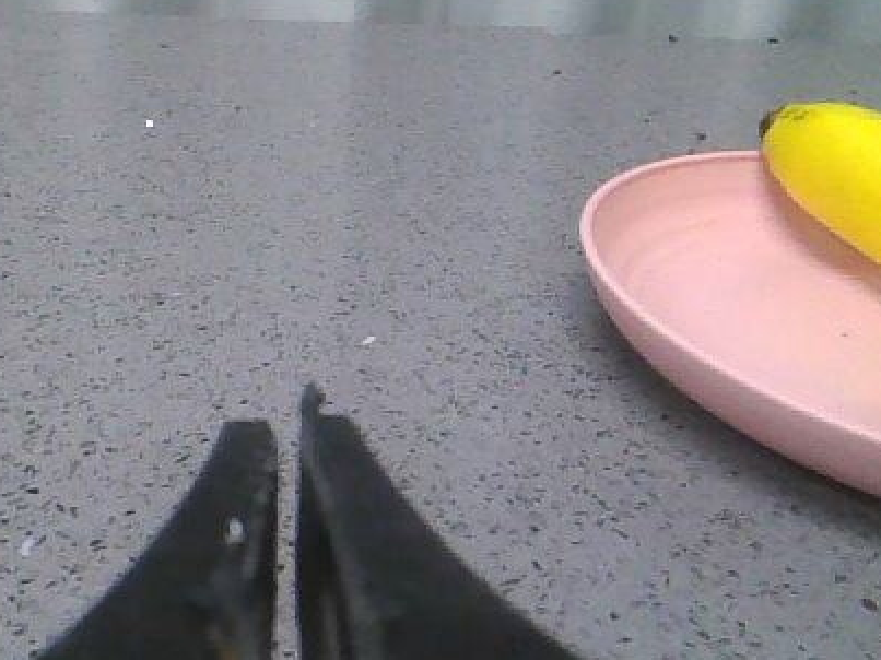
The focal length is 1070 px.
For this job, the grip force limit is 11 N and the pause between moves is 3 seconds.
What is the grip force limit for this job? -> The grip force limit is 11 N.
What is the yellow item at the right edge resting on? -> The yellow item is resting on a pink plate.
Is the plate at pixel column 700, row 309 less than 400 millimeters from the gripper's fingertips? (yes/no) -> Yes.
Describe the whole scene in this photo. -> A pink plate holding a banana sits on a speckled grey surface, partly cut off by the right edge of the photo. The dark fingers of a gripper reach in from the bottom, and the surface to the left of the plate is mostly clear.
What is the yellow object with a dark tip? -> A banana
